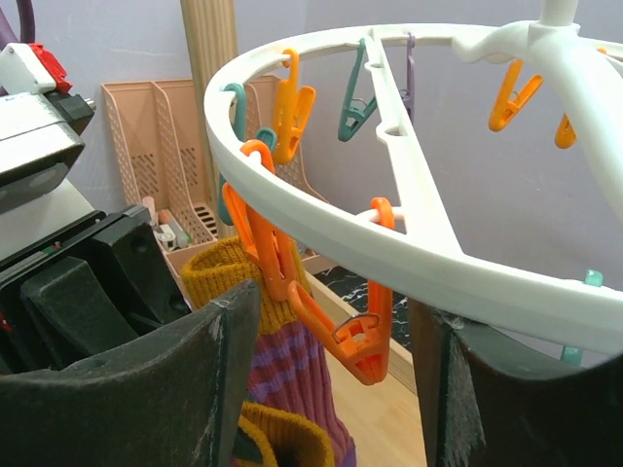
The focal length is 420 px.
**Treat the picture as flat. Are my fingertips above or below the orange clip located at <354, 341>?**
Above

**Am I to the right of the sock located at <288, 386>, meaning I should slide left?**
Yes

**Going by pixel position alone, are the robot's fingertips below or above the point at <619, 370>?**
Above

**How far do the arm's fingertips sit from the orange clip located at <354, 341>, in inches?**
About 0.8 inches

